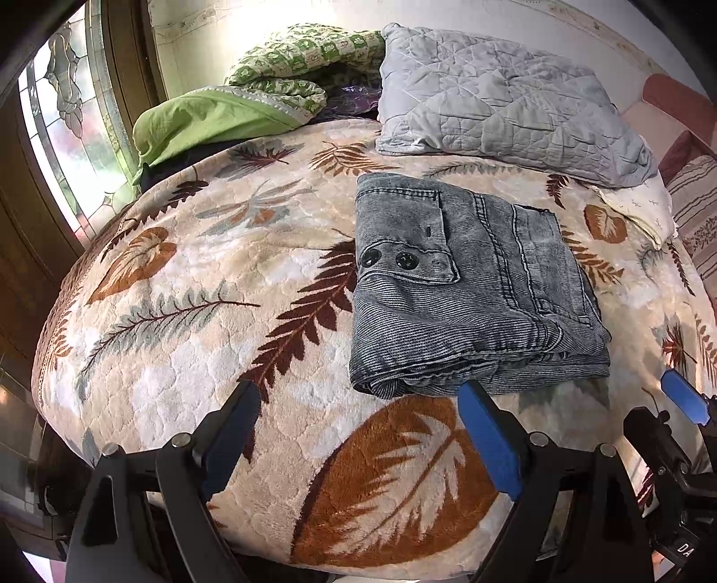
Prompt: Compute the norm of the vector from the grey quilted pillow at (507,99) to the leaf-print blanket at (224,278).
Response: I get 53.1 centimetres.

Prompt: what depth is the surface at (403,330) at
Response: The camera is 14.0 centimetres from the surface at (403,330).

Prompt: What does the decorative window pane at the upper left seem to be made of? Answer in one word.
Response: Glass

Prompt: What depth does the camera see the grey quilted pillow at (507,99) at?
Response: About 32.9 centimetres from the camera.

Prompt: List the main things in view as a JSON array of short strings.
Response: ["folded grey garment", "grey quilted pillow", "leaf-patterned blanket", "green fabric", "decorative window", "striped cushion", "black and blue gripper jaws"]

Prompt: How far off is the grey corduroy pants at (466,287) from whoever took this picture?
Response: Roughly 16.5 centimetres.

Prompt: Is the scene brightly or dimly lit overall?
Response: Brightly lit

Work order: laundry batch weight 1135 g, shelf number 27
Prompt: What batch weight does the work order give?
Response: 1135 g

